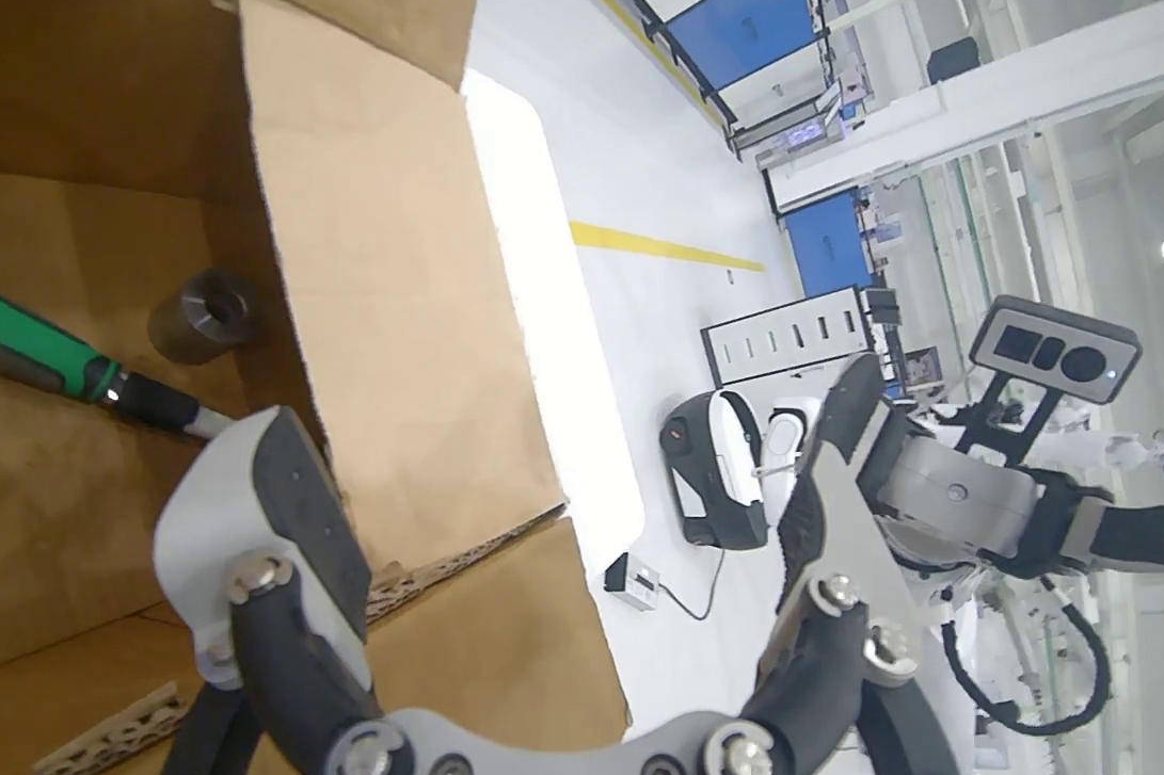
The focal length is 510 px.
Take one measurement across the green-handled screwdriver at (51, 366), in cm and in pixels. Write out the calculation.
Real size ≈ 2.8 cm
Edge pixels: (41, 389), (68, 333)
Size in pixels = √((68 − 41)² + (389 − 333)²) = 62 px
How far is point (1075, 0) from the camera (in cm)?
360.4
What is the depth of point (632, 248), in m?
2.486
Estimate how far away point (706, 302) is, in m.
3.306
